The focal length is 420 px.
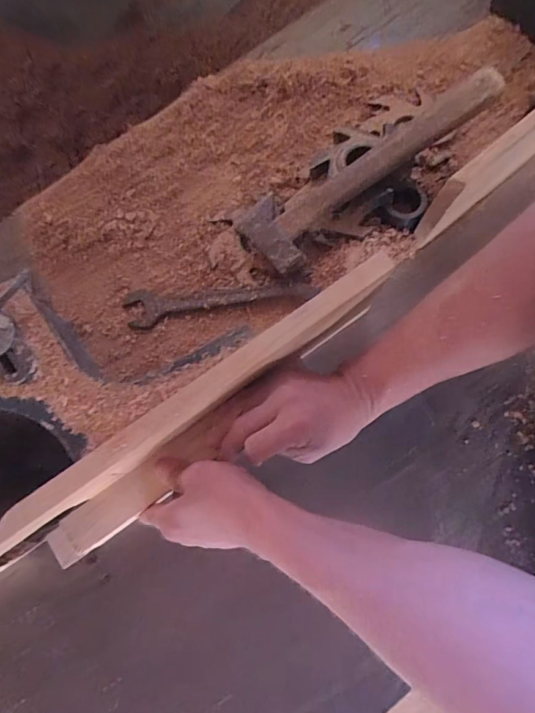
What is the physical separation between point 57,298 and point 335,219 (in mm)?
338

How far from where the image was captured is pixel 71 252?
49.6cm

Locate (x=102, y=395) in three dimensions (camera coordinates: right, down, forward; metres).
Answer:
(-0.137, 0.032, 0.346)

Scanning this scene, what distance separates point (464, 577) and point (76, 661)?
1.274 ft

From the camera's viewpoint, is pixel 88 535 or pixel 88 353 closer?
pixel 88 535

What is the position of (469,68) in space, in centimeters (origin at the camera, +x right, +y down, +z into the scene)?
(25.7, -36.6, 53.8)

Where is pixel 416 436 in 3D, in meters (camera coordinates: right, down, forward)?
(0.161, 0.086, 0.450)

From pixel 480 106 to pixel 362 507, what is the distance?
0.43m

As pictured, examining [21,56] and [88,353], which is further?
[21,56]

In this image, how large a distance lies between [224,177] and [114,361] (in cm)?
26.0

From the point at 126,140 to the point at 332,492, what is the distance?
48.1cm

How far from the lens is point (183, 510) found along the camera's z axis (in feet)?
1.12

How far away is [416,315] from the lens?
366 millimetres

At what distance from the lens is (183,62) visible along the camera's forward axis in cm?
105.8

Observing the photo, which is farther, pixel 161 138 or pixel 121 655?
pixel 161 138

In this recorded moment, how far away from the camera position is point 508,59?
553 mm

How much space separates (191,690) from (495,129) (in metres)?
0.71

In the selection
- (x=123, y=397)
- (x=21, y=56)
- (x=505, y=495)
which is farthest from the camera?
(x=21, y=56)

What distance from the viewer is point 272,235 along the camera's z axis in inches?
18.13

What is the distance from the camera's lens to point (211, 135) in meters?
0.52

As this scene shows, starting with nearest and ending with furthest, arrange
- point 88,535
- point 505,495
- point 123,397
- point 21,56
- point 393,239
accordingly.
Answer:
1. point 123,397
2. point 88,535
3. point 505,495
4. point 393,239
5. point 21,56

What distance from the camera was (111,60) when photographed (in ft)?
3.20

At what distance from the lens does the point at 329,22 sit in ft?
1.82
